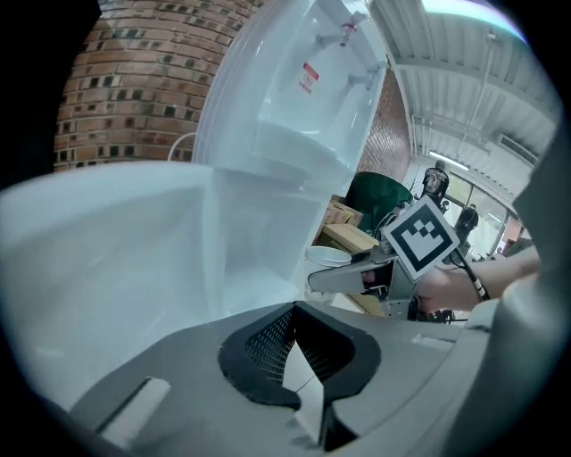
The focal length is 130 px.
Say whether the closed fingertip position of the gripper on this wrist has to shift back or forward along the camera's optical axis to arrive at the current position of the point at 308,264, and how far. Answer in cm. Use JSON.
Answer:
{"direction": "forward", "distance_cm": 8.9}

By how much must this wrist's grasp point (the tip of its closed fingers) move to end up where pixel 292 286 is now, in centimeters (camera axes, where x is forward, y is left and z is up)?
(32.2, -0.9, -13.9)

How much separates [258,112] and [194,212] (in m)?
0.11

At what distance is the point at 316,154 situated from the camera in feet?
0.47

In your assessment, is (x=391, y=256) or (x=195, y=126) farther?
(x=195, y=126)

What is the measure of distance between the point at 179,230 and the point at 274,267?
0.30 meters

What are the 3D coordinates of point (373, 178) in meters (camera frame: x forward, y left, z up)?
(1.085, -0.803, 0.483)

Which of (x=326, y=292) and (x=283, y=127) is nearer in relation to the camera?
(x=283, y=127)

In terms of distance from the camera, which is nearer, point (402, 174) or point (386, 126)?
point (386, 126)

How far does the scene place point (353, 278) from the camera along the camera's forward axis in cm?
15.7

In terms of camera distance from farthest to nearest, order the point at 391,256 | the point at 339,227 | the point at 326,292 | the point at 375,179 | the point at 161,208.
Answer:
1. the point at 375,179
2. the point at 339,227
3. the point at 326,292
4. the point at 391,256
5. the point at 161,208

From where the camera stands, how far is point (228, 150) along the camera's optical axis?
10.6 cm

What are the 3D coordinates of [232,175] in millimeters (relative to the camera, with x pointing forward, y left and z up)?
(122, 54, 54)

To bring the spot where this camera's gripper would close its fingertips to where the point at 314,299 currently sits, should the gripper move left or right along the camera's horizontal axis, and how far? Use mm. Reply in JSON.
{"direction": "right", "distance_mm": 35}

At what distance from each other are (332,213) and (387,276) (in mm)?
539

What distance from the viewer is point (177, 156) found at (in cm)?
44.5

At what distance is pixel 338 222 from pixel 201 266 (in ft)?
2.34

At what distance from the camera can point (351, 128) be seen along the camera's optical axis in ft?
0.72

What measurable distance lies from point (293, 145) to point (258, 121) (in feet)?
0.14

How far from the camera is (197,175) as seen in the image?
9.3 centimetres

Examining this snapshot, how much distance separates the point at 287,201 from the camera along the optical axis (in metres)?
0.25

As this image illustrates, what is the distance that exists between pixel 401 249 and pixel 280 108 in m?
0.21

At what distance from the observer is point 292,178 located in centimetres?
16.2

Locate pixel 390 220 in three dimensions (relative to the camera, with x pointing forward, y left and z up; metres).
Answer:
(0.822, -0.734, 0.070)

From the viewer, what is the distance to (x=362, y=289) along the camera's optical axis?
153 mm

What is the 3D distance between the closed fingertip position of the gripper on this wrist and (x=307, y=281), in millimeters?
95

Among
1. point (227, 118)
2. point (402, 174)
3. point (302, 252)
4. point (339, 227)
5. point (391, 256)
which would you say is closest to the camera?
point (227, 118)
